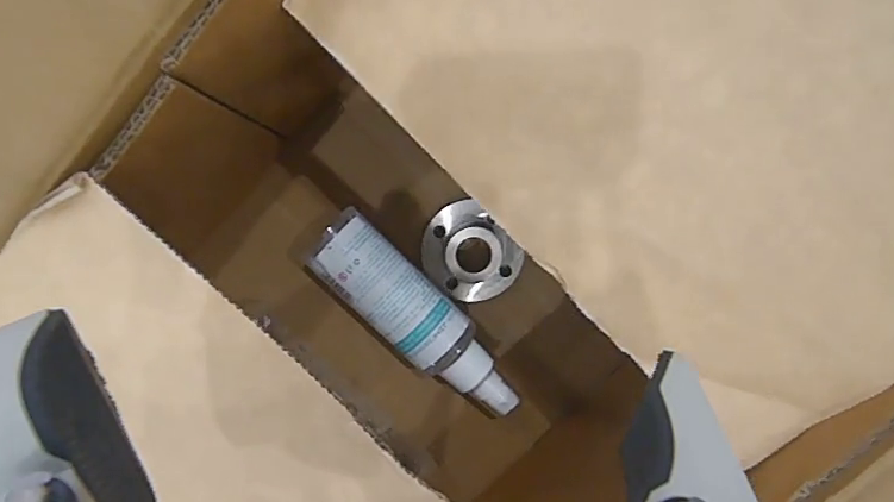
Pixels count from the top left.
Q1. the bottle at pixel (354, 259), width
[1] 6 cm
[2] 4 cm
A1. [2]

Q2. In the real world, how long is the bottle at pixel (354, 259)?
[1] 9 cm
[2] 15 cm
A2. [2]

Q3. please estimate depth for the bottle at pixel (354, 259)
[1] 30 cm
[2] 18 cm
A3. [1]

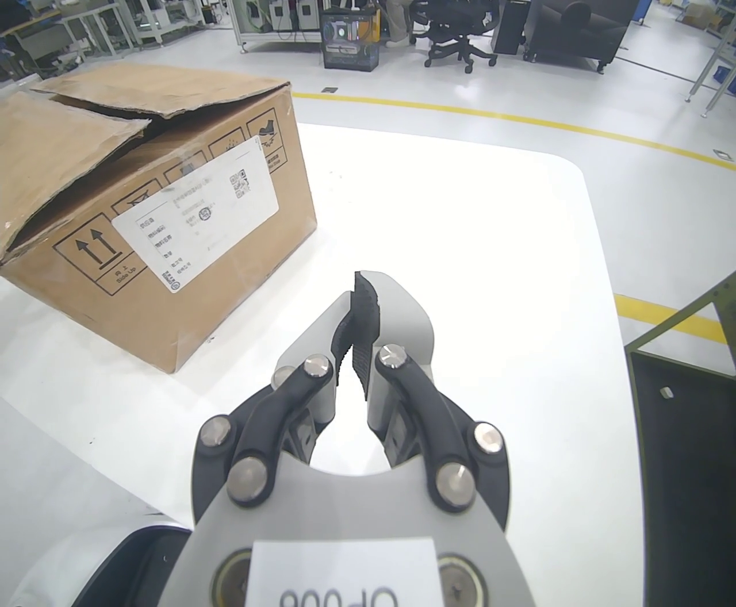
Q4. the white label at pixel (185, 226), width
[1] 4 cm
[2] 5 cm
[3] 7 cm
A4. [3]

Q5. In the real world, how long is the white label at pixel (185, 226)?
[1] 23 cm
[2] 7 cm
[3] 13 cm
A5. [3]

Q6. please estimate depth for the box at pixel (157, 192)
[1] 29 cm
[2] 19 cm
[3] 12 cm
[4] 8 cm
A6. [2]

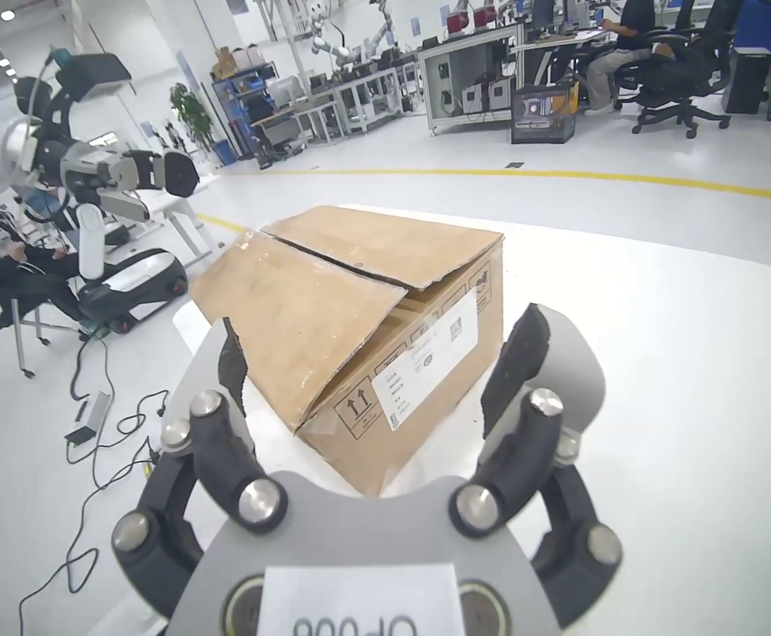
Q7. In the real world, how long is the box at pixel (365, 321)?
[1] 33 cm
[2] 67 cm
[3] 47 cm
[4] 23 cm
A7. [1]

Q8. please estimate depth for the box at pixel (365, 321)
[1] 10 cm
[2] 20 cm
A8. [2]

